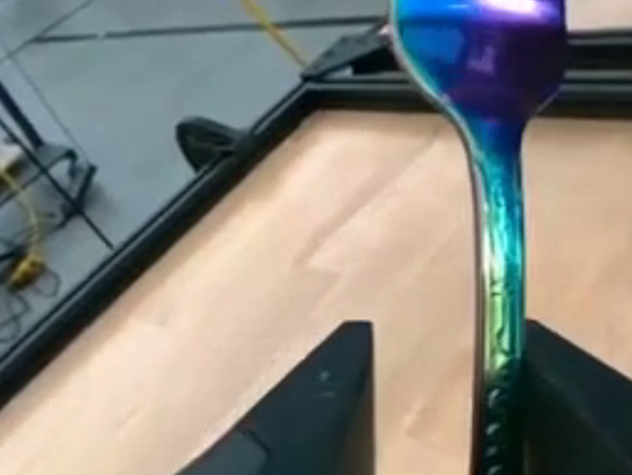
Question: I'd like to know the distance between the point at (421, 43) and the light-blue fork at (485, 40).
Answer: About 0.008 meters.

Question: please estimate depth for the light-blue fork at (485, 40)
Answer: About 0.101 meters.

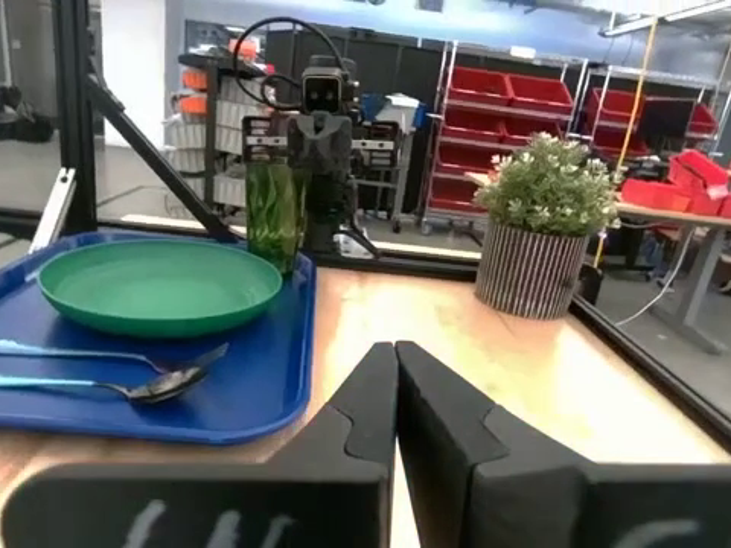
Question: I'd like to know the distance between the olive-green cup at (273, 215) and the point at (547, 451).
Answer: About 0.567 meters.

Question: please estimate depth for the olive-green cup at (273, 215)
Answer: About 0.603 meters.

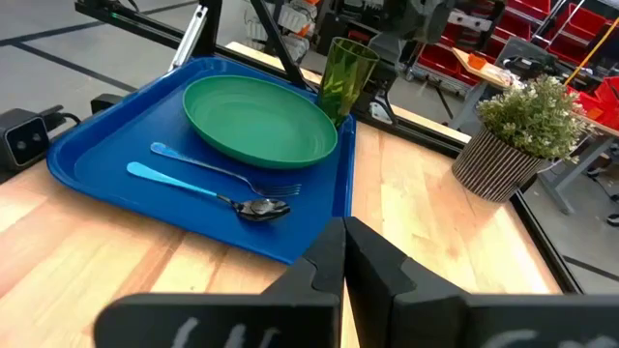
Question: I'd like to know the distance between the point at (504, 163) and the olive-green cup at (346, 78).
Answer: About 0.320 meters.

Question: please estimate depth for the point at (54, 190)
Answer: About 0.317 meters.

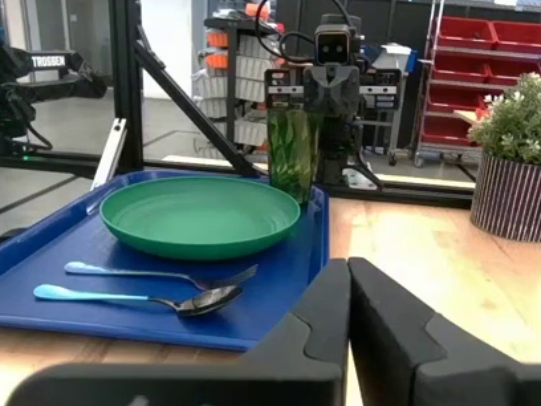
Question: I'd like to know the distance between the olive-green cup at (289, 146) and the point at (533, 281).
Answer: About 0.354 meters.

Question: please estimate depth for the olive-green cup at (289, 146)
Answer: About 0.610 meters.

